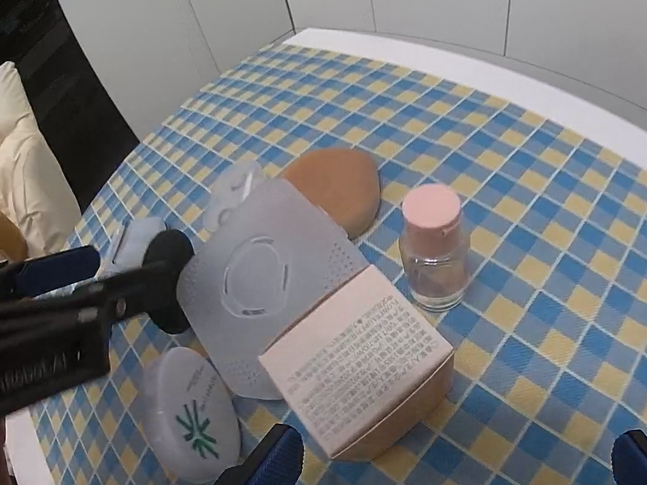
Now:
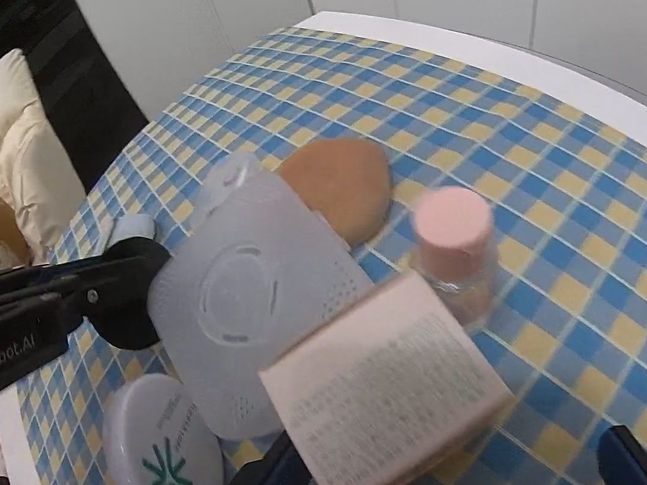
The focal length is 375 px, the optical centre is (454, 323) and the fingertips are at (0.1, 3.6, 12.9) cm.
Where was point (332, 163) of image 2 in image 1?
[329, 169]
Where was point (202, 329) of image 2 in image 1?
[224, 306]
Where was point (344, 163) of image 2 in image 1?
[338, 169]
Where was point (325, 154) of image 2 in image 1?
[321, 162]
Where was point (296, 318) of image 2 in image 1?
[304, 293]
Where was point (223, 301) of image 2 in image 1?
[242, 282]
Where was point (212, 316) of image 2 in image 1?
[233, 295]
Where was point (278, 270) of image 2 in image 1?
[289, 256]
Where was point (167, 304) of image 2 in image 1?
[193, 288]
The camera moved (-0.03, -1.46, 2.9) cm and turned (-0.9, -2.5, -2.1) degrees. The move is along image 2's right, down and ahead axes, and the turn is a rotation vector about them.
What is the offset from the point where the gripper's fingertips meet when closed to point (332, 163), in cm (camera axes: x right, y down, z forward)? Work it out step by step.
Match in image 1: (329, 169)
Lens distortion: too large to triangulate
Depth ≈ 15.8 cm
Right of the camera ≈ -5.7 cm
Down from the camera ≈ -7.5 cm
Offset = (right, down, depth) − fingertips = (-5.7, -7.5, 15.8) − (0.1, 3.6, 12.9) = (-5.8, -11.1, 2.9) cm
If I closed now, would that point be between the fingertips? no
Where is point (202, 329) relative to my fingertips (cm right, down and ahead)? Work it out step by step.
Match in image 1: (224, 306)
Lens distortion: too large to triangulate
Depth ≈ 11.5 cm
Right of the camera ≈ -9.3 cm
Down from the camera ≈ 0.2 cm
Offset = (right, down, depth) − fingertips = (-9.3, 0.2, 11.5) − (0.1, 3.6, 12.9) = (-9.4, -3.4, -1.4) cm
If I closed now, would that point be between the fingertips? no
